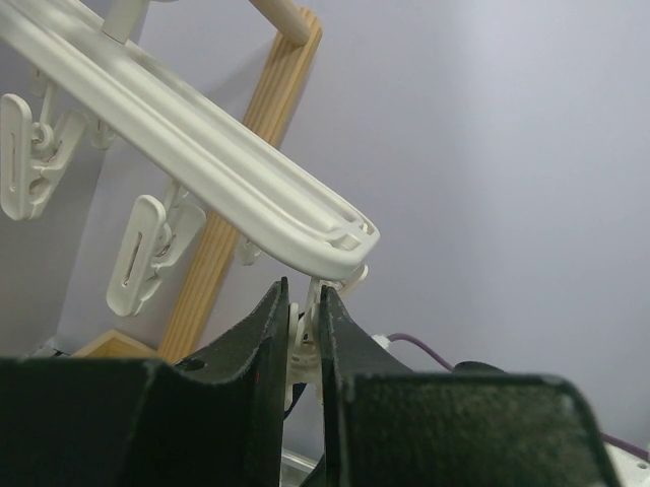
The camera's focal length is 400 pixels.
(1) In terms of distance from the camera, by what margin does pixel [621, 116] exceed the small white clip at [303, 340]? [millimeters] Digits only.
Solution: 348
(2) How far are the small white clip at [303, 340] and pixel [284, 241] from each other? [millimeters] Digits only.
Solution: 36
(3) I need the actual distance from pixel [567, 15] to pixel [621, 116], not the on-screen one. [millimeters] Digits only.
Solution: 140
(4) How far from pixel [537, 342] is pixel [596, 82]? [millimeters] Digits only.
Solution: 359
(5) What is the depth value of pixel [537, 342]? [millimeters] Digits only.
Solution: 584
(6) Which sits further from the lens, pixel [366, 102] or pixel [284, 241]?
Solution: pixel [366, 102]
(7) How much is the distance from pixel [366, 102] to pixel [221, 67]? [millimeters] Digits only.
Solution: 195
